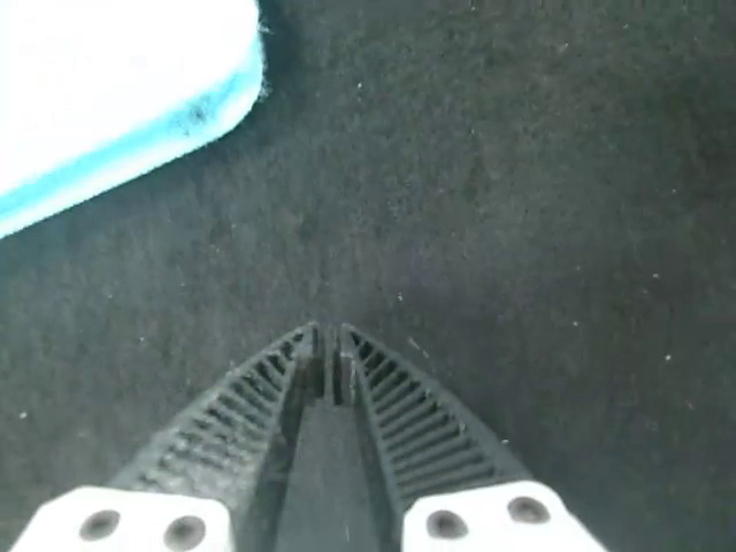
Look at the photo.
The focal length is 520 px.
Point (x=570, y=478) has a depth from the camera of 15.1 centimeters.
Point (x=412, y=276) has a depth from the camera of 16.2 centimeters.
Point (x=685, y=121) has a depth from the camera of 15.9 centimeters.
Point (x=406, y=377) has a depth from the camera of 11.4 centimeters.
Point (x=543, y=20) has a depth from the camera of 16.6 centimeters.
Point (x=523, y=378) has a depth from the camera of 15.5 centimeters.
